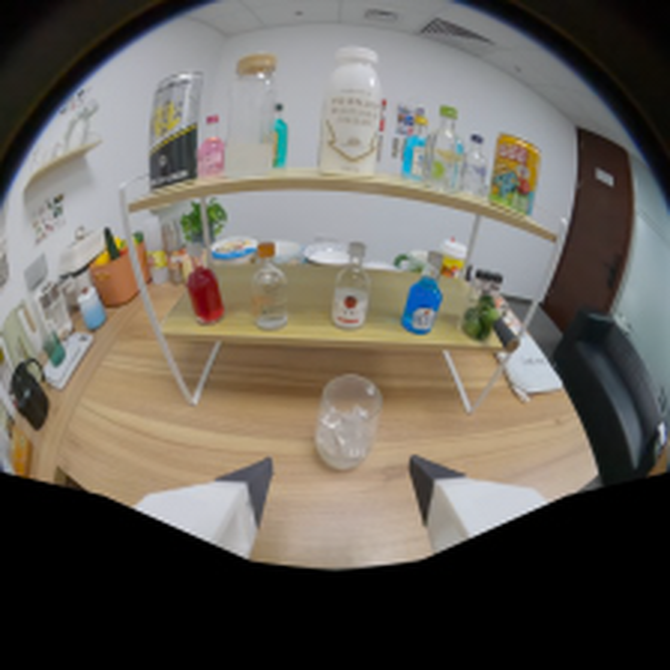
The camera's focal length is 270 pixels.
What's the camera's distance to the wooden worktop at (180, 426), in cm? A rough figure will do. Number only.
35
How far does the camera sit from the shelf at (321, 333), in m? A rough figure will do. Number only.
0.30
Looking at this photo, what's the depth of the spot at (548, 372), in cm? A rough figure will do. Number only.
47
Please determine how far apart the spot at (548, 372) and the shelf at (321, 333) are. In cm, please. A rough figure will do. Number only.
57
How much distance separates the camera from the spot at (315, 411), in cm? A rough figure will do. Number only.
40
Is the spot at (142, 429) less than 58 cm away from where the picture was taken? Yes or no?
yes
